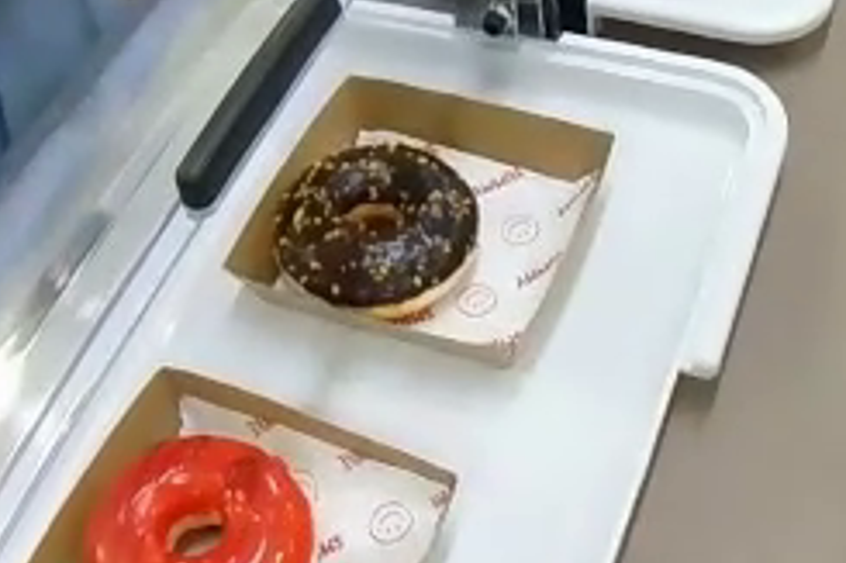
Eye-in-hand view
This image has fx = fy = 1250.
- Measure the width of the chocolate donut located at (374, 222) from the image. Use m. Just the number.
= 0.09
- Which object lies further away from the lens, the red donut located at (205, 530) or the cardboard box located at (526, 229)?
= cardboard box
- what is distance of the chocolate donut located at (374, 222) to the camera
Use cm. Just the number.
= 55
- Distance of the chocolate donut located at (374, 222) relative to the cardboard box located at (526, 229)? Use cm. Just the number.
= 7
